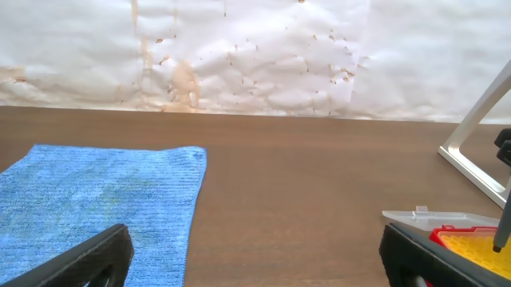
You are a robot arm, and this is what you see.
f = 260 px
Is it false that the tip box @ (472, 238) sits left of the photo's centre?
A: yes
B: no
A
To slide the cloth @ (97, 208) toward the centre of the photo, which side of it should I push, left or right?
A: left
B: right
A
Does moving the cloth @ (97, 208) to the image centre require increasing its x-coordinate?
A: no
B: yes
B
